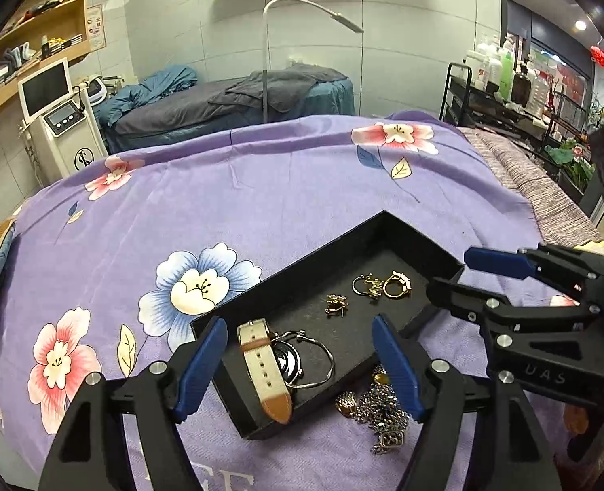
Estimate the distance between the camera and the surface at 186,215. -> I'd estimate 0.320 meters.
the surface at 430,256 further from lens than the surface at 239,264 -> Nope
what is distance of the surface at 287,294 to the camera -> Maybe 0.204 meters.
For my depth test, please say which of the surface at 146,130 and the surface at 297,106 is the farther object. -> The surface at 146,130 sits farther back.
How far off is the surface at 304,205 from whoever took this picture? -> Approximately 0.310 meters.
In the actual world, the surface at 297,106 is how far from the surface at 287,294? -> Roughly 0.776 meters in a straight line.
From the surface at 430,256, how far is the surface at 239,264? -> ~0.187 meters
